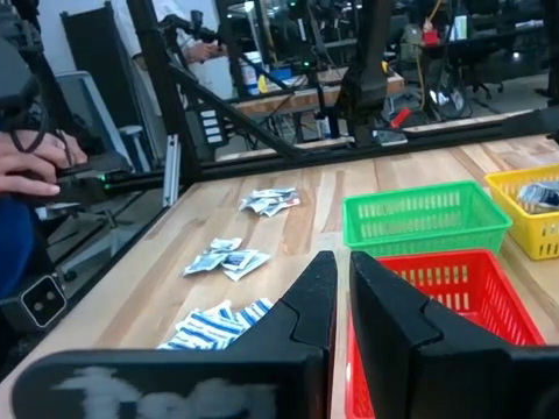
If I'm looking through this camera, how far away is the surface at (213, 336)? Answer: 329 millimeters, roughly.
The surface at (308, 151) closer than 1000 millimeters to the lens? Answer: Yes
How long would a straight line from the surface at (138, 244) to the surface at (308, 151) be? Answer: Around 379 millimeters.
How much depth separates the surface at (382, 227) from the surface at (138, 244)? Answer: It's 139 millimeters deeper.
